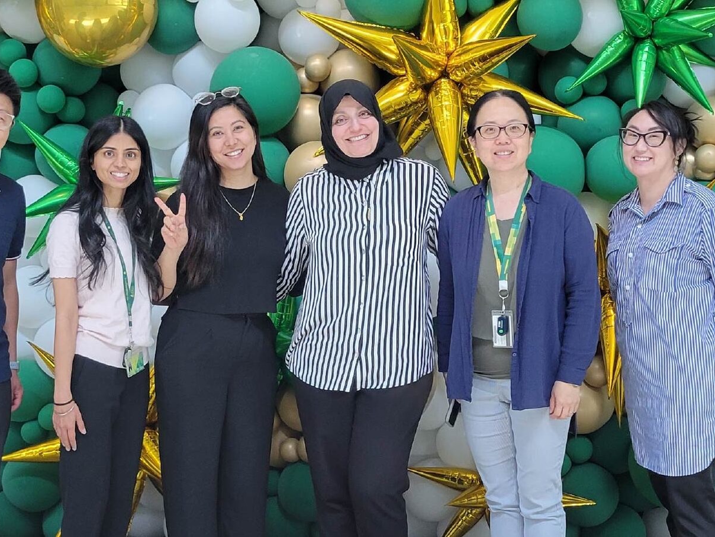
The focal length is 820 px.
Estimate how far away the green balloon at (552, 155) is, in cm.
253.9
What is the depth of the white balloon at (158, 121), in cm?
272.7
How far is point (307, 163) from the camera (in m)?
2.625
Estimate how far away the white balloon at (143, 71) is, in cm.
292.4
